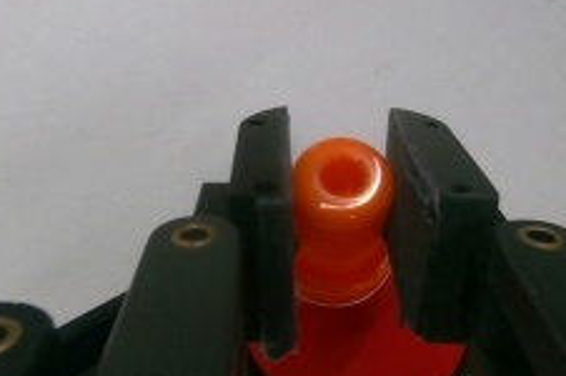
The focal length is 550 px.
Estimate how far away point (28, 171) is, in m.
0.151
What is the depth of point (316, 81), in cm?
17.7
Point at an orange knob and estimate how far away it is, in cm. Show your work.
Location: (341, 176)
Opposite edges: (344, 139), (344, 304)
Span in the image = 304 - 139 = 165 px
Real span: about 3.3 cm
Distance from the camera = focal length * real span / span in the image = 550 * 3.3 / 165 = 11.0 cm
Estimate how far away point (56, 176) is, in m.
0.151
